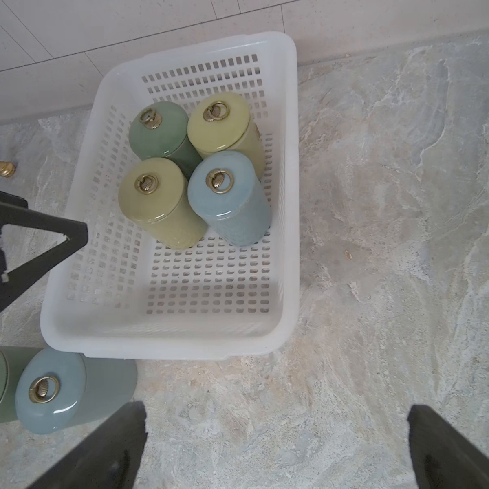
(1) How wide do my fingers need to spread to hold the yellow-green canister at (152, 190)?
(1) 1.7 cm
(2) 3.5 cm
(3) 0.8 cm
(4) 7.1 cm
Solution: 4
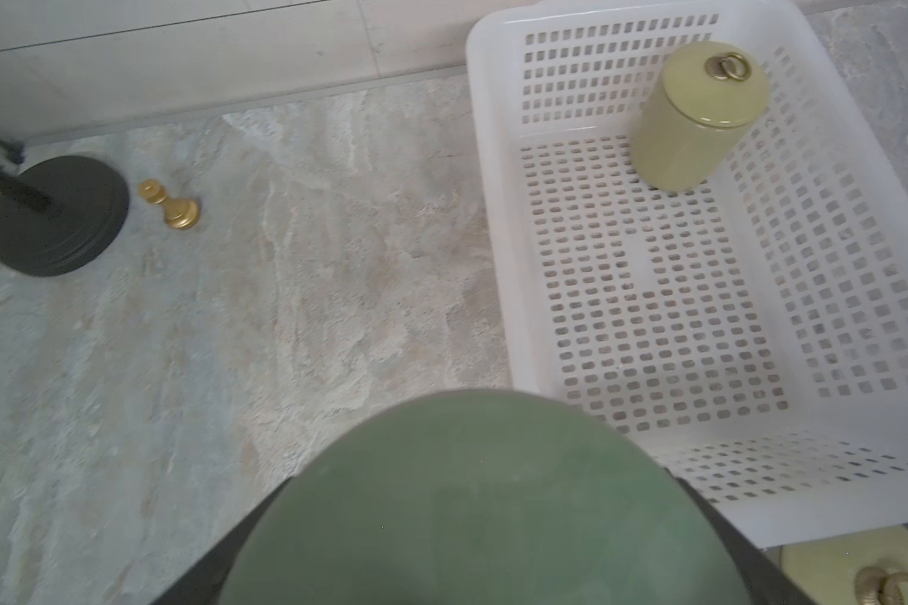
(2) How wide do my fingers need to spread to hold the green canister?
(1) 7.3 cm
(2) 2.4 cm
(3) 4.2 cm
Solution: 1
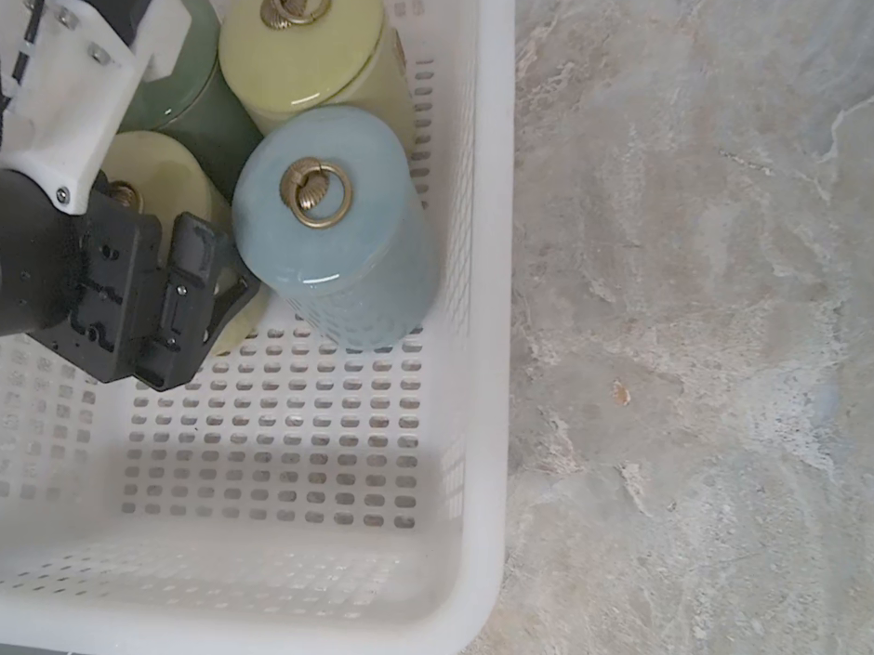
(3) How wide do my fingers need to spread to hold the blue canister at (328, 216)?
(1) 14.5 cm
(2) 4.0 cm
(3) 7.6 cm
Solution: 3
